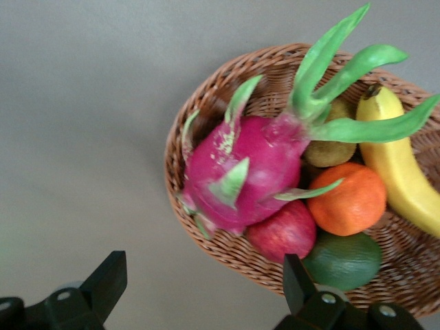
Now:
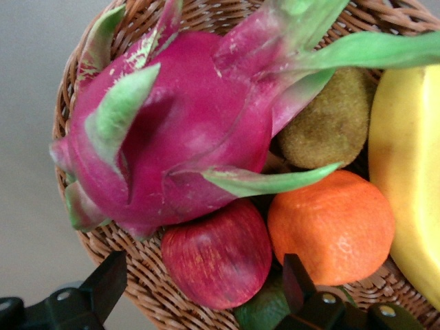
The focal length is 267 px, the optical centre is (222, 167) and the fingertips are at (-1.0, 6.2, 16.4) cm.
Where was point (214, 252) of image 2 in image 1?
[284, 232]
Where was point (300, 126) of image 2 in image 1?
[314, 145]
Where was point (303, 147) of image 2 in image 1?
[319, 157]
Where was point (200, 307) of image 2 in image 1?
[276, 265]
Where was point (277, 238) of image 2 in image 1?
[316, 214]
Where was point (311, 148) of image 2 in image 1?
[324, 156]
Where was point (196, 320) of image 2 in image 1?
[276, 272]
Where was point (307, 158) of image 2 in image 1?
[323, 162]
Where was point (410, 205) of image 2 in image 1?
[392, 176]
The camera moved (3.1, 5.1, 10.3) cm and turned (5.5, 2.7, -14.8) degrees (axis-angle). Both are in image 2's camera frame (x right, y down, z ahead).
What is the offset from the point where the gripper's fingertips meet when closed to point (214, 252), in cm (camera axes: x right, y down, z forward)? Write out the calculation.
Match in image 1: (284, 232)
Lens distortion: small
Without the rotation = (284, 232) rotated by (-5.5, -2.7, 14.8) degrees = (250, 272)
Shift in x = 250 - 214 = 36 px
Pixels from centre = 250 - 222 = 28 px
Depth = (focal length * move right - pixels from centre * move ahead) / shift = (267 * 3.1 - 28 * 10.3) / 36 = (827.7 - 288.4) / 36 = 539.3 / 36 = 15.0 cm
Right of the camera = (x - centre x) * depth / focal length = (214 - 222) * 15.0 / 267 = -0.4 cm
Down from the camera = (y - centre y) * depth / focal length = (252 - 167) * 15.0 / 267 = 4.8 cm
From the fingertips = (right, down, depth) - fingertips = (-0.4, 4.8, 15.0) - (-1.0, 6.2, 16.4) = (0.6, -1.4, -1.4) cm
Between the fingers? maybe
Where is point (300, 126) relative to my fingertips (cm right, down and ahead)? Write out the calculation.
Match in image 1: (314, 145)
Lens distortion: small
Without the rotation = (314, 145) rotated by (-5.5, -2.7, 14.8) degrees = (300, 193)
Shift in y = 193 - 126 = 67 px
Pixels from centre = 193 - 167 = 26 px
Depth = (focal length * move down - pixels from centre * move ahead) / shift = (267 * 5.1 - 26 * 10.3) / 67 = (1361.7 - 267.8) / 67 = 1093.9 / 67 = 16.3 cm
Right of the camera = (x - centre x) * depth / focal length = (300 - 222) * 16.3 / 267 = 4.8 cm
Down from the camera = (y - centre y) * depth / focal length = (126 - 167) * 16.3 / 267 = -2.5 cm
From the fingertips = (right, down, depth) - fingertips = (4.8, -2.5, 16.3) - (-1.0, 6.2, 16.4) = (5.8, -8.7, -0.1) cm
Between the fingers? no
